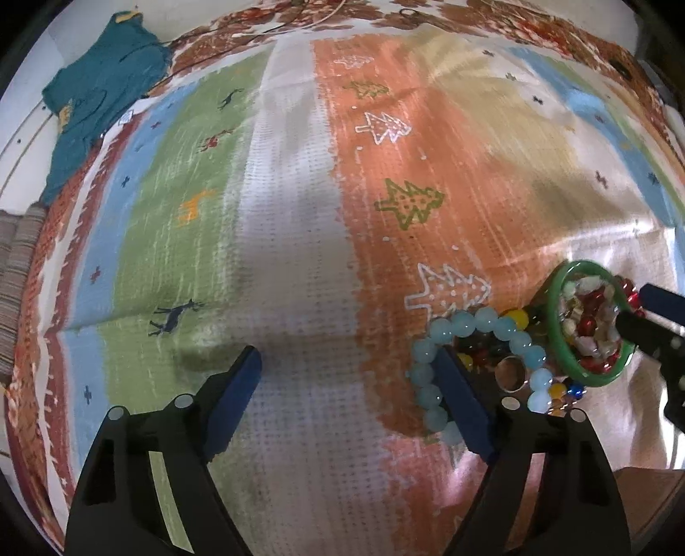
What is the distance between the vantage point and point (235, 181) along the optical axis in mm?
161

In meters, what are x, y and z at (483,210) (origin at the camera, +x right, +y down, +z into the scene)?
(0.080, -0.042, 0.135)

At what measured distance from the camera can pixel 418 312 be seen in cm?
11.3

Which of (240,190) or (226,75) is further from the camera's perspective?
(226,75)

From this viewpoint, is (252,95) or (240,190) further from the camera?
(252,95)

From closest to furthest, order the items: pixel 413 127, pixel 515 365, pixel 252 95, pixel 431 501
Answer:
1. pixel 431 501
2. pixel 515 365
3. pixel 413 127
4. pixel 252 95

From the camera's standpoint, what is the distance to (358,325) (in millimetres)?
113

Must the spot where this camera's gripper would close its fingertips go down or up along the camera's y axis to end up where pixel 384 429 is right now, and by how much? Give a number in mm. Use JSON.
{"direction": "down", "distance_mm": 30}

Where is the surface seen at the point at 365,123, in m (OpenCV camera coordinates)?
(0.013, -0.118, 0.170)

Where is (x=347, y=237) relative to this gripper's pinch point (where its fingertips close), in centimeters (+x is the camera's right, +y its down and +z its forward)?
(0.0, -5.8, 0.8)

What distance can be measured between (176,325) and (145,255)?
75 millimetres

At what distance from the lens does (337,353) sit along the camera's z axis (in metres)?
0.11

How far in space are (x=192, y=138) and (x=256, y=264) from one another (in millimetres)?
175

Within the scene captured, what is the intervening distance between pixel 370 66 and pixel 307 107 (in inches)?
3.92

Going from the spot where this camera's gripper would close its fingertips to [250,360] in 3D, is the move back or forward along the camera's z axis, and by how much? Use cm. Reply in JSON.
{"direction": "back", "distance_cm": 3.0}

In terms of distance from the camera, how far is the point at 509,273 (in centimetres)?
11.3

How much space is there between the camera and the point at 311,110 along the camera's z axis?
0.18 metres

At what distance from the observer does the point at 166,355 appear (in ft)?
0.38

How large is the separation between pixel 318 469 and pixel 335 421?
0.083 ft

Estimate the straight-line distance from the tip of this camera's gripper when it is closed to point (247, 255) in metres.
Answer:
0.07

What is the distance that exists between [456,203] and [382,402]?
11.5 centimetres

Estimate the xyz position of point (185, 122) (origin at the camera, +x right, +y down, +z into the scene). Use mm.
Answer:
(-183, -181, 215)

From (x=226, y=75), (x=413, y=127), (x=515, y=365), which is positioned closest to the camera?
(x=515, y=365)

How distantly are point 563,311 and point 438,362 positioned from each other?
0.08m

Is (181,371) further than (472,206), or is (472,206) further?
(472,206)

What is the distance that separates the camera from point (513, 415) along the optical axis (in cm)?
6.1

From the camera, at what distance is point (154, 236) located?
15.4 cm
